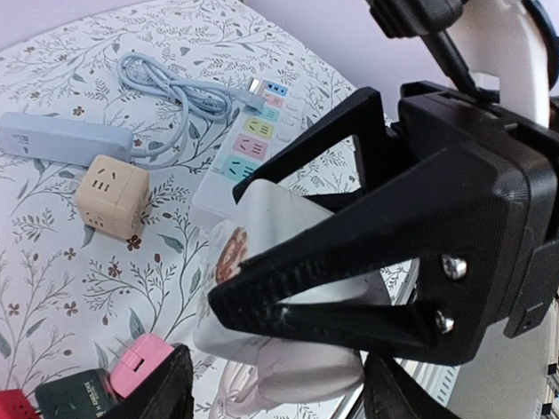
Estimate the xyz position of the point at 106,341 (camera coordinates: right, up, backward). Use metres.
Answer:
(-0.158, -0.121, -0.228)

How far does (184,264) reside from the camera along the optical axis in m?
0.295

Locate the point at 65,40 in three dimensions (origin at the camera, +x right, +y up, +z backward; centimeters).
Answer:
(-35.7, 28.2, -36.3)

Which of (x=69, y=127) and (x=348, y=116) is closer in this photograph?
(x=348, y=116)

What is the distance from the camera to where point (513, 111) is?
0.224ft

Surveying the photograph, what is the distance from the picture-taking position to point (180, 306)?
27.3 cm

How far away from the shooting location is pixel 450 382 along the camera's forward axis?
0.347 m

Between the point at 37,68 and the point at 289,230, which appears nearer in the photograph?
the point at 289,230

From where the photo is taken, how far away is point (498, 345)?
421 millimetres

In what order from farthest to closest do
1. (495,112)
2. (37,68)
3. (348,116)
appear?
(37,68) > (348,116) > (495,112)

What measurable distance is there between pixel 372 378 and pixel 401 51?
0.647 metres

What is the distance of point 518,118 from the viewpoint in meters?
0.064

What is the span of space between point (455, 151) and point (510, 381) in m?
0.629

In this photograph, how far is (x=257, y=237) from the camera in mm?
91

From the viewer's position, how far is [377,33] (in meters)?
0.553

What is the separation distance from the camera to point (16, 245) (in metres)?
0.224

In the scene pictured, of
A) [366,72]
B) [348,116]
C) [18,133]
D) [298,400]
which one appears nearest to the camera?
[298,400]

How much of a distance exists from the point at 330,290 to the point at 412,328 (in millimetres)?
28

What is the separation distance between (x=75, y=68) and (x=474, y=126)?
489 mm

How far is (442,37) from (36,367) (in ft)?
1.137

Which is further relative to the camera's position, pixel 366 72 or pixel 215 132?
pixel 366 72

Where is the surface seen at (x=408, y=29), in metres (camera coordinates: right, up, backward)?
(0.033, 0.046, -0.064)

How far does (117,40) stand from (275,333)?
1.737ft
